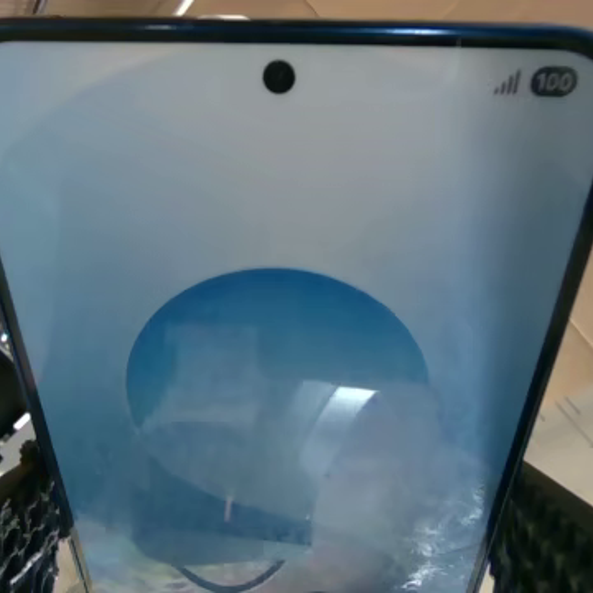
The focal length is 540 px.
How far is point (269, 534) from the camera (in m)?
0.089
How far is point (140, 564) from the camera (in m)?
0.094
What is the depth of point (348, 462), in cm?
8.0
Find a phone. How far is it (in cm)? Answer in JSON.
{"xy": [285, 200], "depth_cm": 6.0}
